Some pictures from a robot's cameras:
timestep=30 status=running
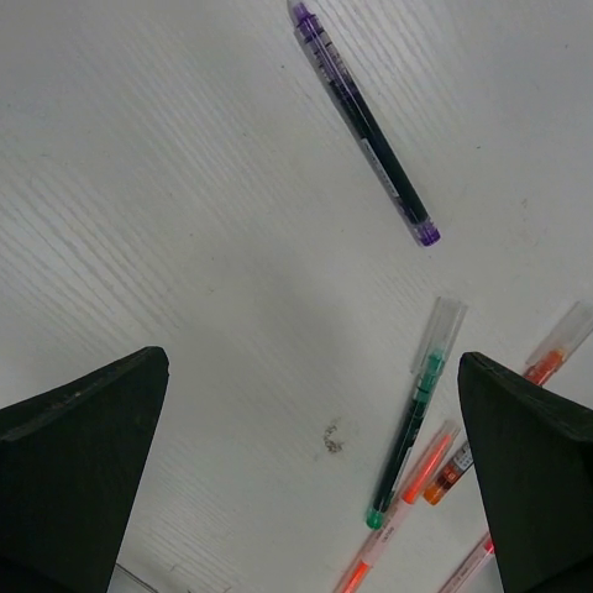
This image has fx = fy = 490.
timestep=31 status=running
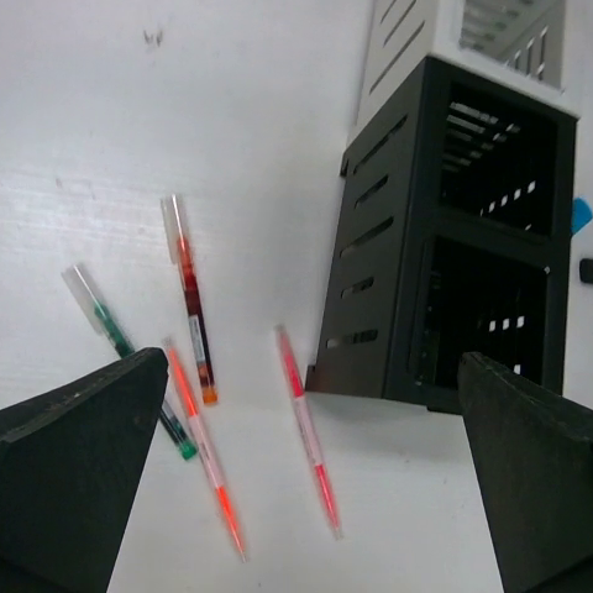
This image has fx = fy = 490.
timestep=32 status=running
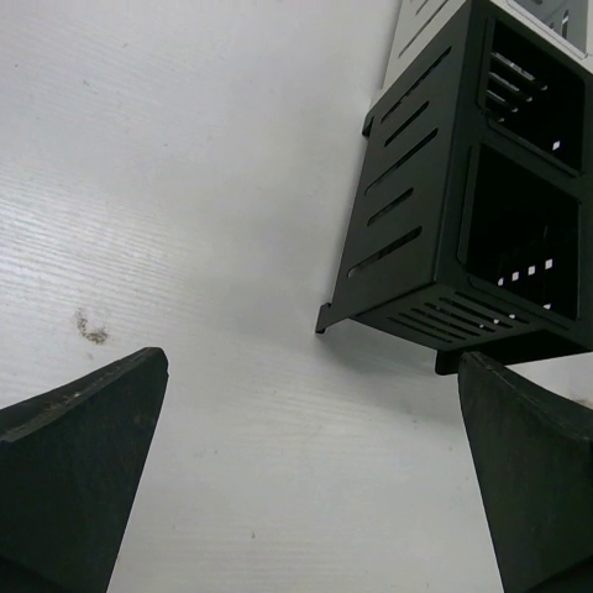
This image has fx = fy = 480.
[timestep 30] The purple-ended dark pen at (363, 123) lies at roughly 0.21 meters from the camera.
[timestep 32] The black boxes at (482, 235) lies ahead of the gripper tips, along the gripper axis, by 0.16 meters.
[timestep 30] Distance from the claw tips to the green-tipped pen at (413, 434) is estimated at 0.13 meters.
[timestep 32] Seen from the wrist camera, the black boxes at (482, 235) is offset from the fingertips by 0.11 meters right.
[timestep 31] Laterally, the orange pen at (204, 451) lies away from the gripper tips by 0.07 meters left.
